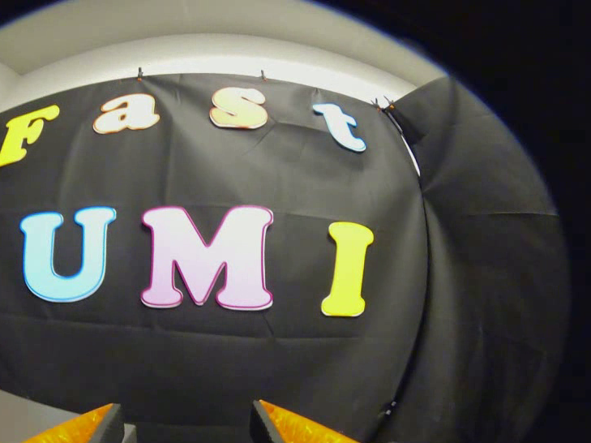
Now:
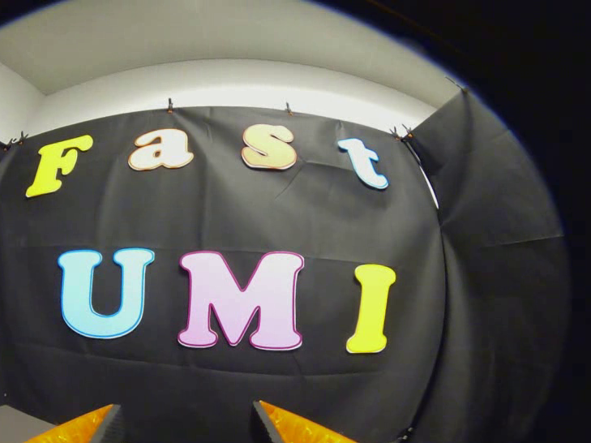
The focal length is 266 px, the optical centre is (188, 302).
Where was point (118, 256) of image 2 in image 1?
[79, 216]
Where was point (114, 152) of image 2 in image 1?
[80, 119]
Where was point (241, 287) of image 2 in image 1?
[206, 242]
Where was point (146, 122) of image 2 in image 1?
[114, 89]
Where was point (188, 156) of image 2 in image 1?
[154, 117]
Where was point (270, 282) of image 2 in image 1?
[237, 237]
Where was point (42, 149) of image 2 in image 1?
[10, 122]
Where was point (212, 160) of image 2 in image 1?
[179, 120]
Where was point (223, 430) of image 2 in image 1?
[192, 397]
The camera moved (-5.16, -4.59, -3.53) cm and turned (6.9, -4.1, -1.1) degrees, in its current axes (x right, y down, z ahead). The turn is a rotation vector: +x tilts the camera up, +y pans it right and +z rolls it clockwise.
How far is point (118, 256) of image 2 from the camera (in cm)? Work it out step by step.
Match in image 1: (79, 216)
Lens distortion: too large to triangulate
Depth by eye ≈ 82.3 cm
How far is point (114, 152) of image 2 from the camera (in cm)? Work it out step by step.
Match in image 1: (80, 119)
Lens distortion: too large to triangulate
Depth by eye ≈ 85.2 cm
